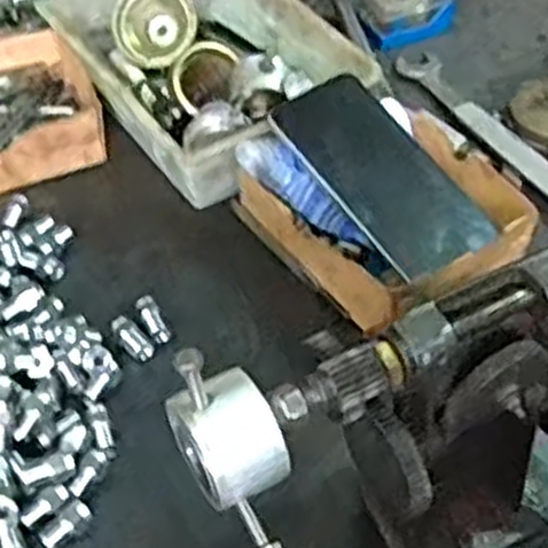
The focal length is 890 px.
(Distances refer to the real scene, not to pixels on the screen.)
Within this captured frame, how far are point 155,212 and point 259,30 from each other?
0.20 meters

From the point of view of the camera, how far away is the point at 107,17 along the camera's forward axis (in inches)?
29.53

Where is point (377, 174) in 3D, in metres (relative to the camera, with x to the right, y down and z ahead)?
(0.068, -0.066, 0.604)

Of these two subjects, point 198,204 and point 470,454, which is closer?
point 470,454

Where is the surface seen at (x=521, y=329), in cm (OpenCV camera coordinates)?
(10.8, 2.5, 40.4)

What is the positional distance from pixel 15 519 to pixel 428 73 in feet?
1.66

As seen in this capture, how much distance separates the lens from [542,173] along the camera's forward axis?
0.67 metres

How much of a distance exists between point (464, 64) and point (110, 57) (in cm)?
30.2

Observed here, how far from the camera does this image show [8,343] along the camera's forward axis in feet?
1.78

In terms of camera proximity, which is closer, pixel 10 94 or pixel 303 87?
pixel 303 87

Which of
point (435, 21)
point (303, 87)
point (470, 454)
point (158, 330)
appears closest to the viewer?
point (470, 454)

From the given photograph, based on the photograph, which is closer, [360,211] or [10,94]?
[360,211]

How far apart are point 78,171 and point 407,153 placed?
0.25 metres

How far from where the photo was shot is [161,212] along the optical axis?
66.4 cm

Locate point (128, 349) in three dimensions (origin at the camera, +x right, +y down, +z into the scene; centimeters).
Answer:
(-9.3, 4.8, 56.2)

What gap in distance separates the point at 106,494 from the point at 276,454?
19.7cm

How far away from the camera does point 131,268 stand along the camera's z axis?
2.053 feet

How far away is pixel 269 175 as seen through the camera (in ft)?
1.96

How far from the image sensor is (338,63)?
0.70m

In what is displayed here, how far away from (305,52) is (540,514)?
398mm

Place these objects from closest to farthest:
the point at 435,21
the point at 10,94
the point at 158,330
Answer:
the point at 158,330, the point at 10,94, the point at 435,21

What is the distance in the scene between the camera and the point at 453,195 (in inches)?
24.00

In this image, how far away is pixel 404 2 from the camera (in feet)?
2.63
